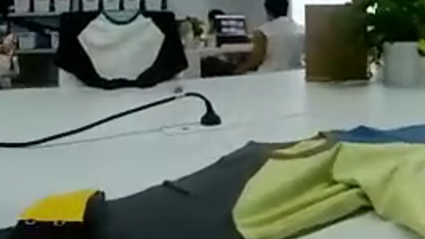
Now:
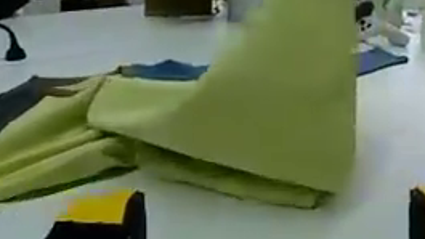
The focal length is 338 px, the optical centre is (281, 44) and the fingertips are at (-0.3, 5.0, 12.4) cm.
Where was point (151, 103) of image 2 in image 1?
[376, 162]
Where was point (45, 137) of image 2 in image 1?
[299, 191]
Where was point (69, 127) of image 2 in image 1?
[317, 182]
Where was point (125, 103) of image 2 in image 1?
[357, 163]
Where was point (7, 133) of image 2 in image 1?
[258, 190]
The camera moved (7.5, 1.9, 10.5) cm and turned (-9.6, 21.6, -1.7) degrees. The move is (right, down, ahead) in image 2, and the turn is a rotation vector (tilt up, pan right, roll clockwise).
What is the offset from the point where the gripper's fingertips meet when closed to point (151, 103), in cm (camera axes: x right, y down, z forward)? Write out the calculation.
In image 1: (376, 162)
Lens distortion: too large to triangulate
Estimated depth ≈ 24.6 cm
Right of the camera ≈ -10.1 cm
Down from the camera ≈ 4.6 cm
Offset = (right, down, depth) - fingertips = (-10.1, 4.6, 24.6) - (-0.3, 5.0, 12.4) = (-9.8, -0.4, 12.2) cm
Between the fingers? no
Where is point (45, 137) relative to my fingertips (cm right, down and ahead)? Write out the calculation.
In image 1: (299, 191)
Lens distortion: too large to triangulate
Estimated depth ≈ 20.3 cm
Right of the camera ≈ -17.9 cm
Down from the camera ≈ 7.0 cm
Offset = (right, down, depth) - fingertips = (-17.9, 7.0, 20.3) - (-0.3, 5.0, 12.4) = (-17.6, 2.0, 7.9) cm
Between the fingers? no
